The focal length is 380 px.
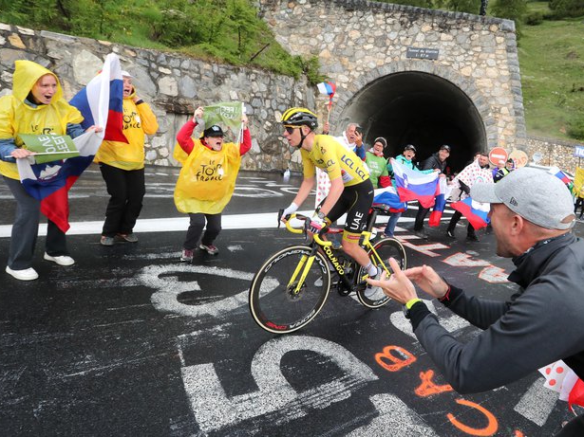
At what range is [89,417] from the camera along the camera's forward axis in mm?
2237

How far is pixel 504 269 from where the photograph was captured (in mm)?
6891

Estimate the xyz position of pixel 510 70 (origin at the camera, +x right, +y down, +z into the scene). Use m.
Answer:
(10.01, -6.79, 17.74)

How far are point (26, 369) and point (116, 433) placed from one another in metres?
0.94

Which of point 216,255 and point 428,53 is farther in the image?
point 428,53

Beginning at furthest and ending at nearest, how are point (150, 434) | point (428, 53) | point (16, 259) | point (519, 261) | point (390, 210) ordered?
1. point (428, 53)
2. point (390, 210)
3. point (16, 259)
4. point (150, 434)
5. point (519, 261)

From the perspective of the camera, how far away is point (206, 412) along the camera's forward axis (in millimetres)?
2390

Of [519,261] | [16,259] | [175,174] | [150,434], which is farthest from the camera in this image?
[175,174]

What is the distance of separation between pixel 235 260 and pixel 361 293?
1.86 m

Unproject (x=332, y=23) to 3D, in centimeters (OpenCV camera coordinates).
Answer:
(200, -960, 1885)

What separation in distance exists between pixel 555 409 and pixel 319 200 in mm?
4991

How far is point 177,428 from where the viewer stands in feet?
7.36

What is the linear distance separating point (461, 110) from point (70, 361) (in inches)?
884

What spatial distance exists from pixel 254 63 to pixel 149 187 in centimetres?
941

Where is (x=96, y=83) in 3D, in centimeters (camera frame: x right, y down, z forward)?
(-228, -157, 443)

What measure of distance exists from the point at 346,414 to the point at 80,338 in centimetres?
211

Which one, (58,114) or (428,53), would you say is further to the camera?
(428,53)

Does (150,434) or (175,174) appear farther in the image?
(175,174)

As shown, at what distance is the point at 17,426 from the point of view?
2.10 metres

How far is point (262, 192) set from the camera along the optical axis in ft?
36.0

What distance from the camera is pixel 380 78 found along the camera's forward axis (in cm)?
1887

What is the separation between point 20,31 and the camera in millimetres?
10502

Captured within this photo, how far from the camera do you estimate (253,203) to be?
30.3 feet
